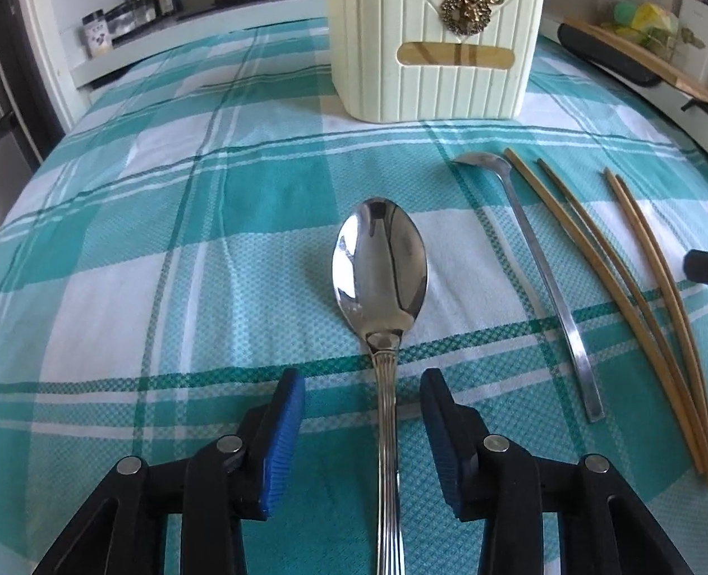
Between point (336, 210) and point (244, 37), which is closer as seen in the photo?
point (336, 210)

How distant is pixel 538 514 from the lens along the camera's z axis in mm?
50

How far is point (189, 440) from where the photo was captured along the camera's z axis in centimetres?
11.3

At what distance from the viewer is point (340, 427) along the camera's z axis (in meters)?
0.12

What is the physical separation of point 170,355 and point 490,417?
13.3 cm

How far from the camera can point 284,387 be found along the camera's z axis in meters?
0.10

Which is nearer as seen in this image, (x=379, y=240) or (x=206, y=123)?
(x=379, y=240)

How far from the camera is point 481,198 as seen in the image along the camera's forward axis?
188 mm

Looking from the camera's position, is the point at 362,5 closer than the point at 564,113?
Yes

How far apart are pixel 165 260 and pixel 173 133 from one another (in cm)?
16.5

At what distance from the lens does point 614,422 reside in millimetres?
107

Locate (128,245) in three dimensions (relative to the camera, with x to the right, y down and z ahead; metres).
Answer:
(-0.136, -0.025, 0.177)

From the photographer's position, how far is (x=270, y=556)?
0.09 m

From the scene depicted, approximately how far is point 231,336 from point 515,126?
10.45 inches

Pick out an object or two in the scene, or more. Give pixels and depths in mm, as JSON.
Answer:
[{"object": "cream utensil holder", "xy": [435, 41], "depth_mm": 192}, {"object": "smaller steel spoon", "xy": [542, 263], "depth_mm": 156}, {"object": "large steel spoon", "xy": [382, 277], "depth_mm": 143}, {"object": "teal checked cloth", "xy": [137, 231], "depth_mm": 184}]

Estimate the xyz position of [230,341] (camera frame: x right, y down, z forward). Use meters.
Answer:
(-0.052, 0.023, 0.138)

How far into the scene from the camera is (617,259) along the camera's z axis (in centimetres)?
15.2

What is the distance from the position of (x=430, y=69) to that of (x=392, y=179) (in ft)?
0.33
